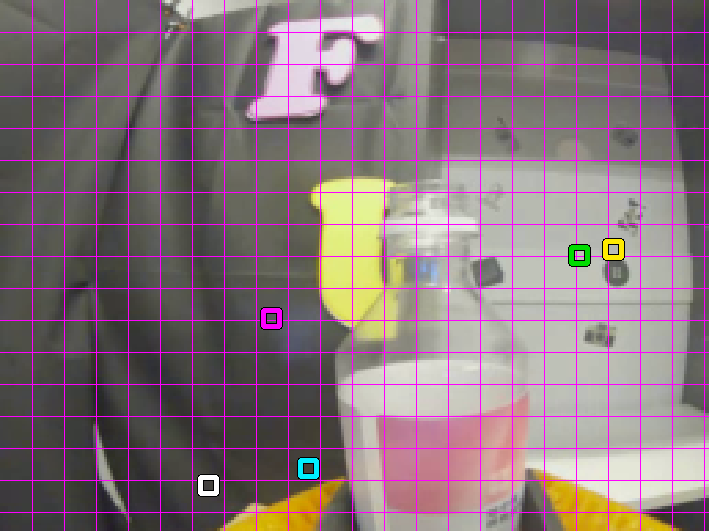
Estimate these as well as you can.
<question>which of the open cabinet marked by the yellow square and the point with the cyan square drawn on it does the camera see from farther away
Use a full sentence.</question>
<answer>Between the point with the cyan square drawn on it and the open cabinet marked by the yellow square, the one that lies farther from the camera is the point with the cyan square drawn on it.</answer>
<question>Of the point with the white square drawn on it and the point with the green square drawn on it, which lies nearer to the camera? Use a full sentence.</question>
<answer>Depth-wise, of the point with the white square drawn on it and the point with the green square drawn on it, the nearer is the point with the green square drawn on it.</answer>
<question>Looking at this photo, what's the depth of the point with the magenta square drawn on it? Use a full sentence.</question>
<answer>The point with the magenta square drawn on it is at a depth of 82.3 cm.</answer>
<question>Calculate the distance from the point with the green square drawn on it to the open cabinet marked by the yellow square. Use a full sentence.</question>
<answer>Taking depth into account, the point with the green square drawn on it and the open cabinet marked by the yellow square are 5.5 cm apart.</answer>
